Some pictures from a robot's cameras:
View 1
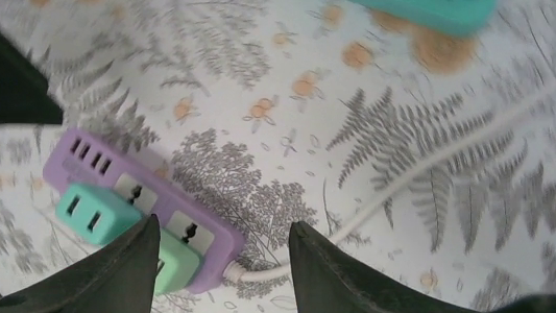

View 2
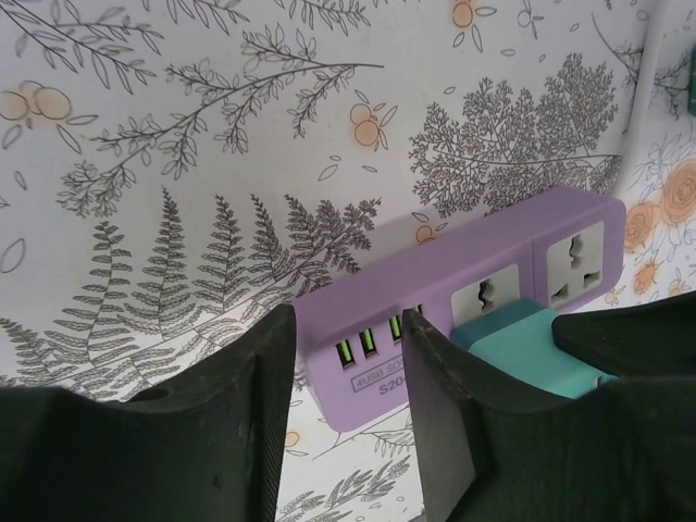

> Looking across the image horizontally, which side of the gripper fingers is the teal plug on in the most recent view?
right
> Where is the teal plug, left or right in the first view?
left
